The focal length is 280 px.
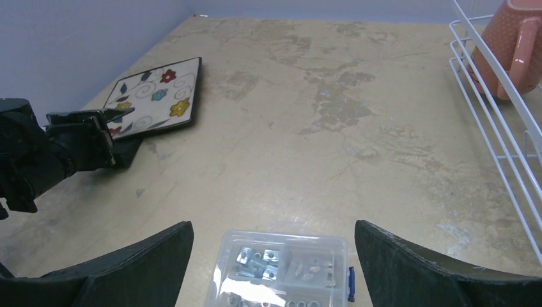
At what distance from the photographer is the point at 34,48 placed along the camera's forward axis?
559 mm

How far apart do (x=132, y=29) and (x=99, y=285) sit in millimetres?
811

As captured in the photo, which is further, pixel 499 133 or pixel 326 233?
pixel 499 133

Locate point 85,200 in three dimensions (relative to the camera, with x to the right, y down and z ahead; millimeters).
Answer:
(-313, 71, 450)

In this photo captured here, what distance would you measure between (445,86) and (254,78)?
331mm

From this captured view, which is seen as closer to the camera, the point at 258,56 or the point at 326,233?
the point at 326,233

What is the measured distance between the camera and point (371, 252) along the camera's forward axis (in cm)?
12.0

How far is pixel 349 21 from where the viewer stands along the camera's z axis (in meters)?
0.600

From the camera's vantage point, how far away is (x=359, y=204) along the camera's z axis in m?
0.337

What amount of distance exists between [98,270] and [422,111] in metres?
0.431

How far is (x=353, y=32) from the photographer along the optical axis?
570mm

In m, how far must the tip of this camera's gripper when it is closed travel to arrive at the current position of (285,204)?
0.217

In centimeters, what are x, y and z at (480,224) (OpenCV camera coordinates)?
(21.8, 7.1, 29.2)

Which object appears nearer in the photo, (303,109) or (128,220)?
(128,220)

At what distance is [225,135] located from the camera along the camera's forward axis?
468mm

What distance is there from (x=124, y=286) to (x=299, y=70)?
1.664 feet

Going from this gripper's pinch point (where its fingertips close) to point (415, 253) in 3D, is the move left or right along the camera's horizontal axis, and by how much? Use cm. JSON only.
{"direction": "right", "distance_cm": 4.9}

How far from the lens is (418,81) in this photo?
1.450ft

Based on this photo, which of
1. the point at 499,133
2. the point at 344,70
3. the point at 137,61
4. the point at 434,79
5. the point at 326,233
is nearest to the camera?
the point at 326,233

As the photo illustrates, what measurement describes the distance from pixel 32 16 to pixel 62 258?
19.15 inches

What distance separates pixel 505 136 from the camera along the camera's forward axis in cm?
34.4

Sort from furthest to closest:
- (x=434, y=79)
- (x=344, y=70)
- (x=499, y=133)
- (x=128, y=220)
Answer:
(x=344, y=70), (x=434, y=79), (x=128, y=220), (x=499, y=133)

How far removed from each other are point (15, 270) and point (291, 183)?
41.6 cm

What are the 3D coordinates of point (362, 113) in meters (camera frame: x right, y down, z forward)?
(0.134, -0.067, 0.427)

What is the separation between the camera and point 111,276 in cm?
7.3

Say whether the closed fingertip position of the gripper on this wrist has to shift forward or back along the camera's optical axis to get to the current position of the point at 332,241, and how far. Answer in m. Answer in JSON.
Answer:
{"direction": "forward", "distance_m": 0.136}

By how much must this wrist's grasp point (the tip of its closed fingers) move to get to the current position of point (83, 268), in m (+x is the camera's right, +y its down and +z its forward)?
(-0.052, -0.004, -0.069)
